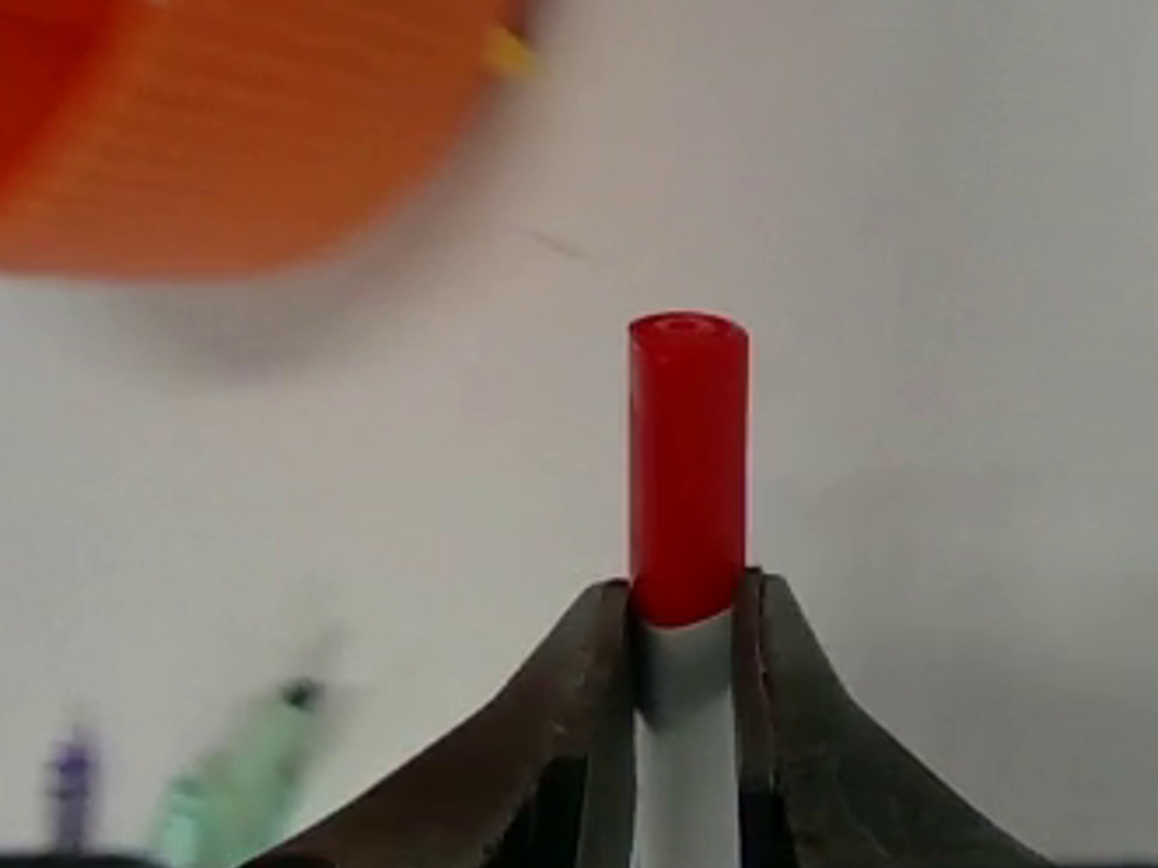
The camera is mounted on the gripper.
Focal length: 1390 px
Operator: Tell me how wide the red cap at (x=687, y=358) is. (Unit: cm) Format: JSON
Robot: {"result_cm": 1.1}
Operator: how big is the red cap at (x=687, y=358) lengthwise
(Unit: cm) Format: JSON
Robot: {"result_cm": 3.1}
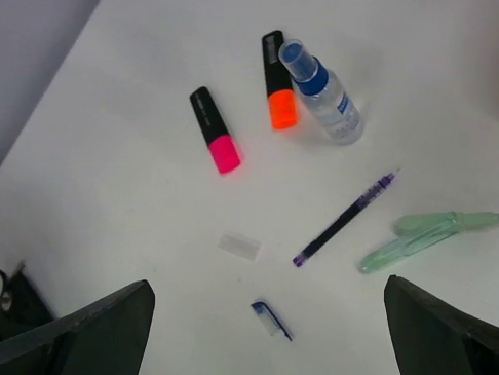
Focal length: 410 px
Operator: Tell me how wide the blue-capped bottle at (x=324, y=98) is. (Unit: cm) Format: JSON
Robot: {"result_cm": 2.9}
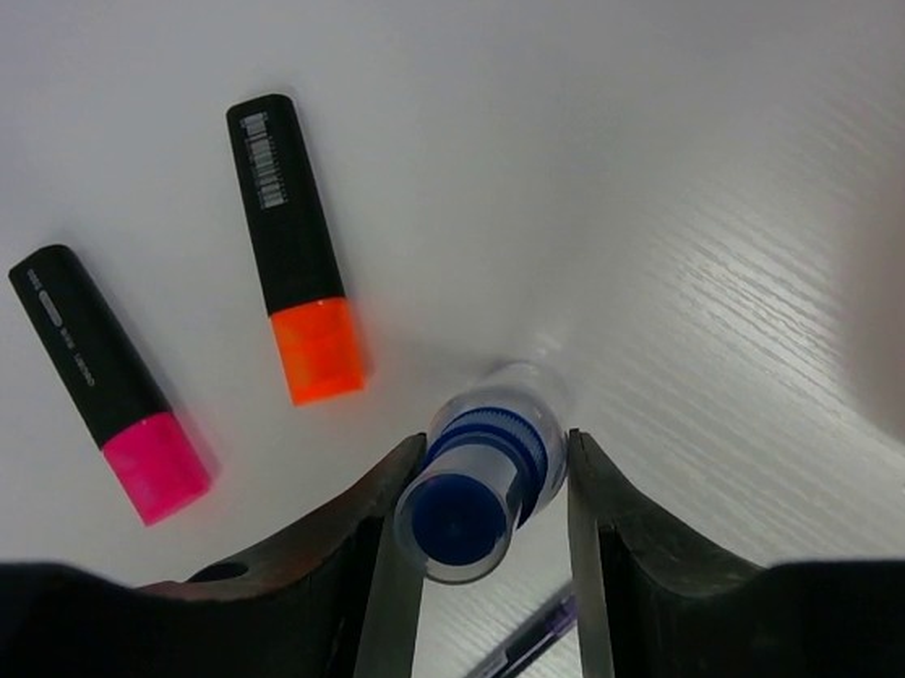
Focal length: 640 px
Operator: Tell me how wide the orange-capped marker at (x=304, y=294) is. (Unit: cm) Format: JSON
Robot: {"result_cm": 2.5}
